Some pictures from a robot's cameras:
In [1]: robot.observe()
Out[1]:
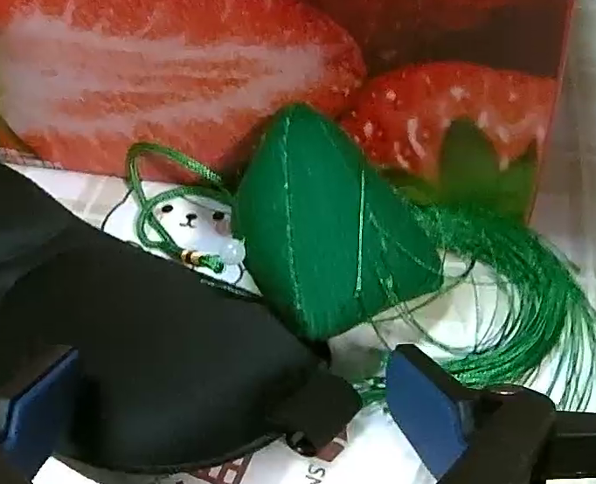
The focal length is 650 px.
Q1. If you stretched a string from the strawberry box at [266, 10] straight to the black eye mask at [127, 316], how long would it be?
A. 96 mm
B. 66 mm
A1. A.

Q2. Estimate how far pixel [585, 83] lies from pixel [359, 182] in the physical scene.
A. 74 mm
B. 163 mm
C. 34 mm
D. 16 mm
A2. B.

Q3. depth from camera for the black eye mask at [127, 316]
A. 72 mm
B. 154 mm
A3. B.

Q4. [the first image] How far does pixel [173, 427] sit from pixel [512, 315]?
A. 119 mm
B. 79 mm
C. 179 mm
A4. A.

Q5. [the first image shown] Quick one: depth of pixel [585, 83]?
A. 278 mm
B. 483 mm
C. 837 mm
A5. A.

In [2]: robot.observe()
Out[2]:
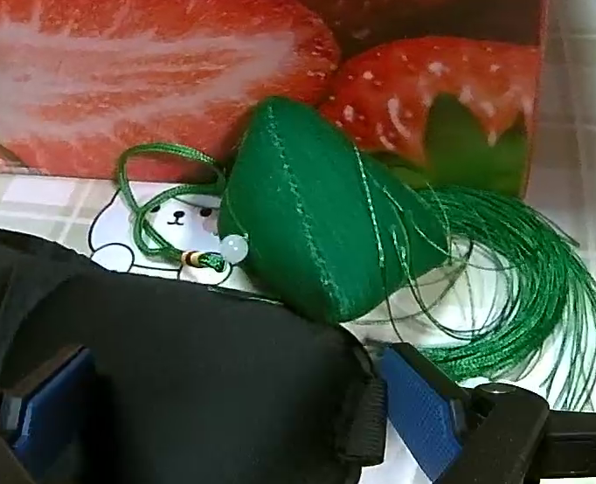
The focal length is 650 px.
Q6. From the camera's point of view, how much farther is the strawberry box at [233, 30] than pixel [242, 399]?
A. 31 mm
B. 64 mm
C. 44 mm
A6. C.

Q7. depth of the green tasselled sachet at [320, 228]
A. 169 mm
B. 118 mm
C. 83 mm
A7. A.

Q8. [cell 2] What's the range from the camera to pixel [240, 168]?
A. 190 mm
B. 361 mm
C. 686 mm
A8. A.

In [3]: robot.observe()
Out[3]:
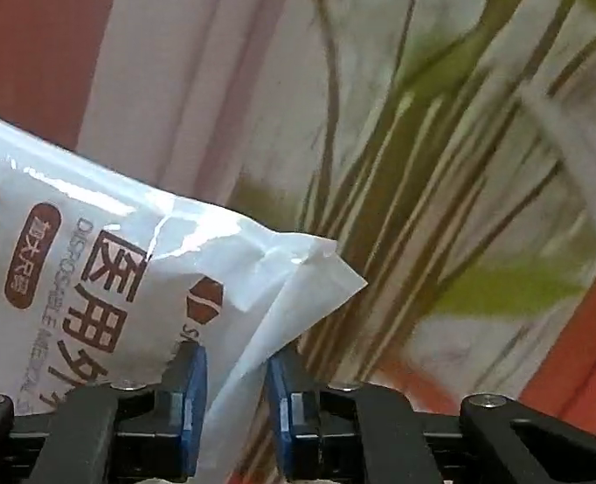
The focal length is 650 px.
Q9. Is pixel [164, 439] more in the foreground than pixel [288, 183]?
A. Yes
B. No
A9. A.

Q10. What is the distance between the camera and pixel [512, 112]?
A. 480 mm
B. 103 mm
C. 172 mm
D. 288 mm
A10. D.

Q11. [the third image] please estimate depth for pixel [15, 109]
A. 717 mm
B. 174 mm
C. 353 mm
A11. C.

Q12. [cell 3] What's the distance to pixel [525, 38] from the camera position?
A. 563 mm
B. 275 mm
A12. B.

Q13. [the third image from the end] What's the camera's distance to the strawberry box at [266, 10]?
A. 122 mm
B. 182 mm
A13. B.

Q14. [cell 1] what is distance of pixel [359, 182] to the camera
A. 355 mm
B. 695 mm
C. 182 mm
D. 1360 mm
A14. C.

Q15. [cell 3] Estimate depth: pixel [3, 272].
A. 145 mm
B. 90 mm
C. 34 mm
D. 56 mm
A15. A.

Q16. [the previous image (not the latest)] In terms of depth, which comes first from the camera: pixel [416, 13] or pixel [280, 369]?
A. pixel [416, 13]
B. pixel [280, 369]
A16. B.

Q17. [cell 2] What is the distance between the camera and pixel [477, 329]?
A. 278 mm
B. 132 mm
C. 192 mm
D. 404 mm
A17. C.

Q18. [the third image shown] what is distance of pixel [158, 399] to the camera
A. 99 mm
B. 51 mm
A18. A.

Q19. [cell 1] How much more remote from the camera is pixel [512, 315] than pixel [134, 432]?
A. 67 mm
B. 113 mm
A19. A.

